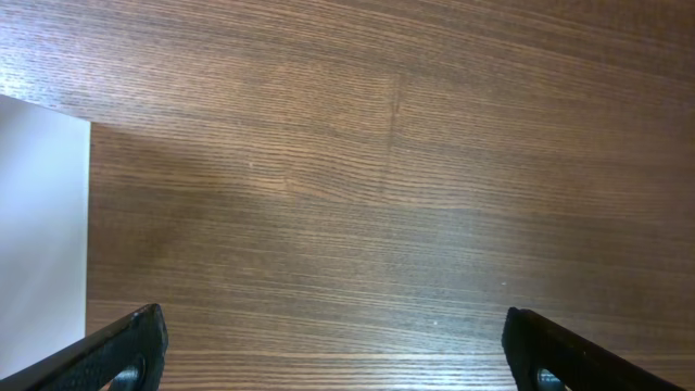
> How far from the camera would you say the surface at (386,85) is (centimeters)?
27.3
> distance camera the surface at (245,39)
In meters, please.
0.255
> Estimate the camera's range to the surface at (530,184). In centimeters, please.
29.7
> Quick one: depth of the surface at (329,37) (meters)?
0.265
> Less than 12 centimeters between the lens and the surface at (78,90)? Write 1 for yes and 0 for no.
0
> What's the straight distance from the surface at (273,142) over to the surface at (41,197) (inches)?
6.1
